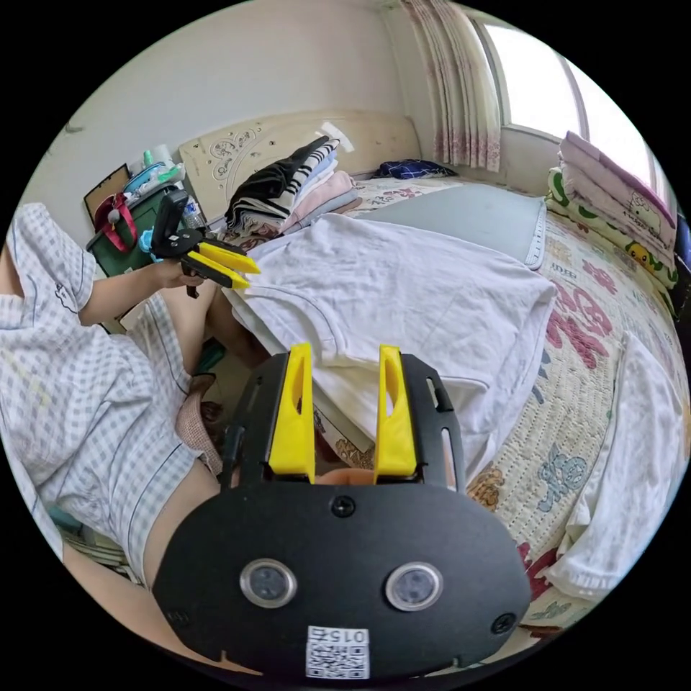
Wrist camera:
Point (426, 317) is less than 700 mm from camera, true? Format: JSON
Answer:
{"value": true}
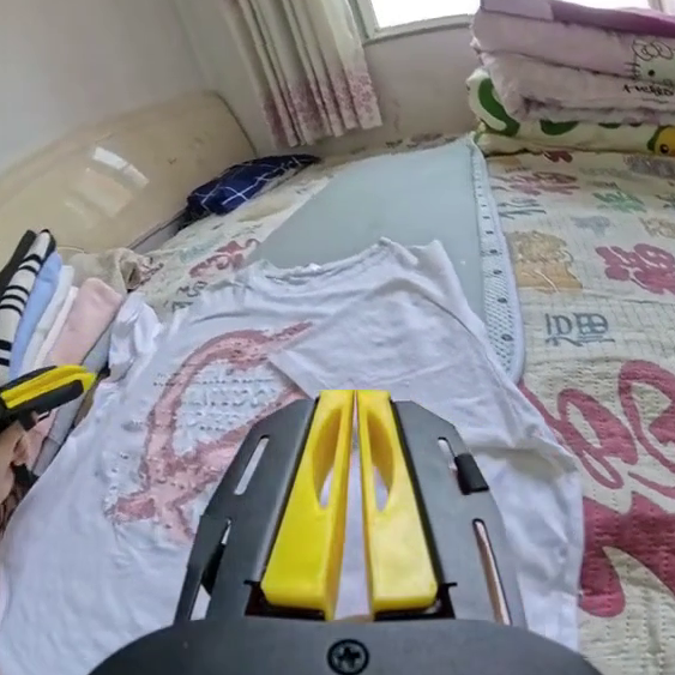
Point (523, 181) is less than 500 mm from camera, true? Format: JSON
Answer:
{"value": false}
